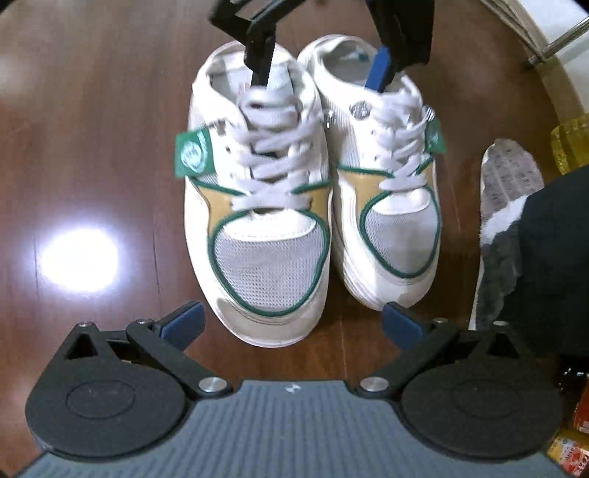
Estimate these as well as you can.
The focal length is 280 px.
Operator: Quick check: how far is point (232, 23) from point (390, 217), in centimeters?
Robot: about 16.6 centimeters
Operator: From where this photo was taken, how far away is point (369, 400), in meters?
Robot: about 0.055 meters
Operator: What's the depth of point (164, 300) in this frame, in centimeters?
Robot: about 20.2 centimeters
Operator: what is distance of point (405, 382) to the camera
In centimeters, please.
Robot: about 6.2 centimeters
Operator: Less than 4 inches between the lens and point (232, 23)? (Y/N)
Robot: N
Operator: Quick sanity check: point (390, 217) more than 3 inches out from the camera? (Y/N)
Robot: Y
